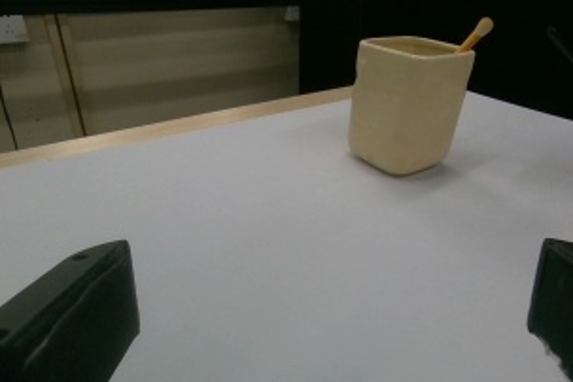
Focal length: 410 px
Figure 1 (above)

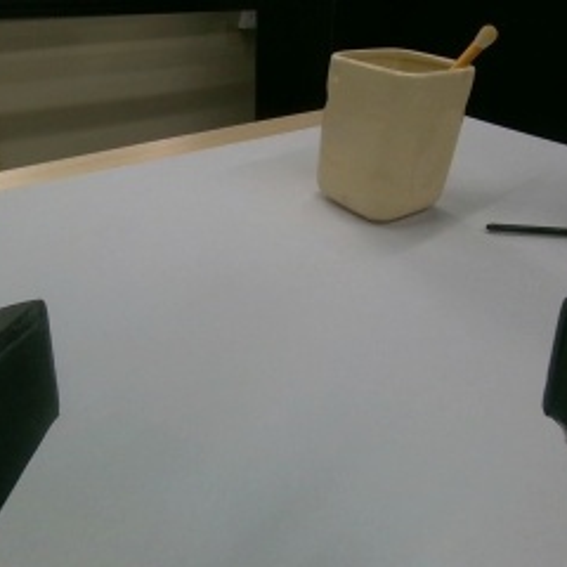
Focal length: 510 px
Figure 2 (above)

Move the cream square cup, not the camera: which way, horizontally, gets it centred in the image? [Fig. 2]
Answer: left
